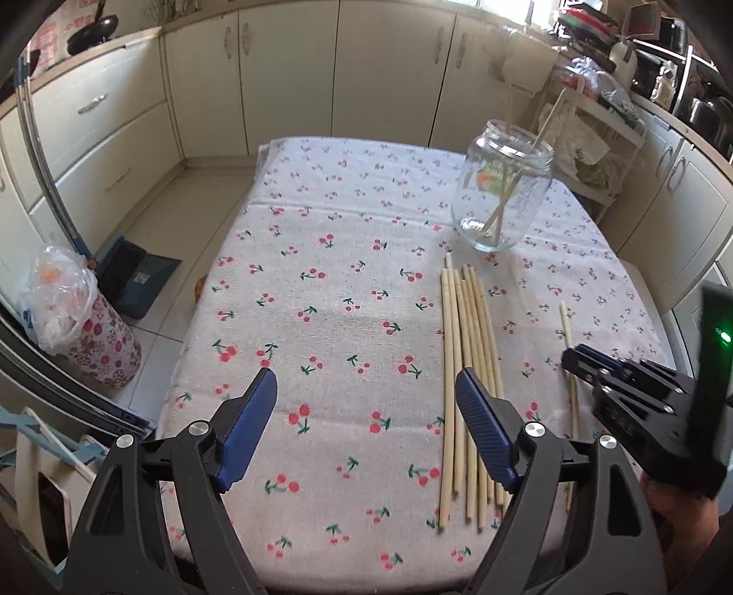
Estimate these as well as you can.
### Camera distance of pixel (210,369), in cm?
It's about 16.0 cm away.

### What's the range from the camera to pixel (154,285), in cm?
Estimated at 66.8 cm.

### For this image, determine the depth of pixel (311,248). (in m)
0.239 m, roughly.

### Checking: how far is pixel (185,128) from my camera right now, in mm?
I'd say 910 mm.

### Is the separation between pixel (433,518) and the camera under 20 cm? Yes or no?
yes

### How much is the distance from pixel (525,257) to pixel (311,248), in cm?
It comes to 22.0 cm.

